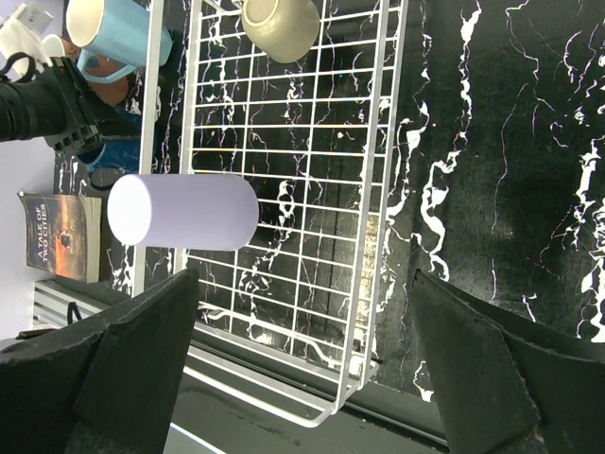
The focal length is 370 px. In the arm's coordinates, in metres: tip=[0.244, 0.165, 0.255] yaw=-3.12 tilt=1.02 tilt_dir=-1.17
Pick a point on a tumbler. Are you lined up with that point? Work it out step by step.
Tumbler: pixel (183, 211)
Going straight down, the gripper lands at: (434, 258)
Gap right in the picture ≈ -0.180 m
Gap up in the picture ≈ 0.044 m
Picture right, in the arm's axes = (cos(yaw), sin(yaw)) = (cos(-3.12), sin(-3.12)) = (-1.000, -0.022)
Picture up, in the arm's axes = (-sin(yaw), cos(yaw)) = (0.022, -1.000)
Move = gap right × picture right + gap up × picture up = -0.180 × (-1.000, -0.022) + 0.044 × (0.022, -1.000) = (0.181, -0.040) m
New position = tip + move = (0.244, 0.165) + (0.181, -0.040) = (0.425, 0.125) m
Length of the move = √(0.181² + (-0.040)²) = 0.185 m
Lined up (within 0.02 m)? 0.185 ≥ 0.02, so no
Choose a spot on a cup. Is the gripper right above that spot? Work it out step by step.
Cup: pixel (281, 24)
Going straight down, the gripper lands at: (434, 258)
Gap right in the picture ≈ -0.106 m
Gap up in the picture ≈ 0.213 m
Picture right, in the arm's axes = (cos(yaw), sin(yaw)) = (cos(-3.12), sin(-3.12)) = (-1.000, -0.022)
Picture up, in the arm's axes = (-sin(yaw), cos(yaw)) = (0.022, -1.000)
Move = gap right × picture right + gap up × picture up = -0.106 × (-1.000, -0.022) + 0.213 × (0.022, -1.000) = (0.111, -0.211) m
New position = tip + move = (0.244, 0.165) + (0.111, -0.211) = (0.355, -0.046) m
Length of the move = √(0.111² + (-0.211)²) = 0.238 m
Lined up (within 0.02 m)? 0.238 ≥ 0.02, so no
